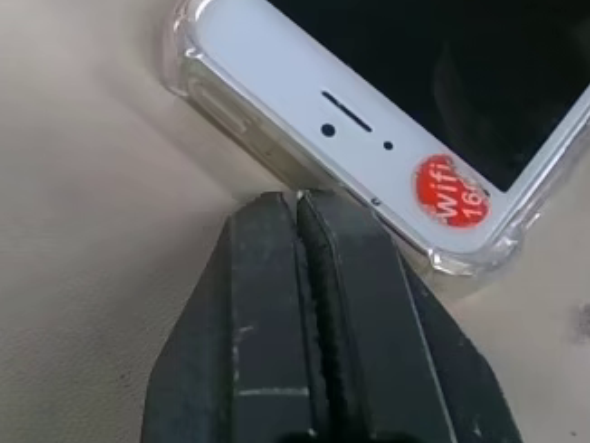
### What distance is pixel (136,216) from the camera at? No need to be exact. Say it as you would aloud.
One hundred two millimetres

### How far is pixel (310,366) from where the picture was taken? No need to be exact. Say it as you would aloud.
Sixty-three millimetres

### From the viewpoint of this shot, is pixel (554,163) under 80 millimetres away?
No

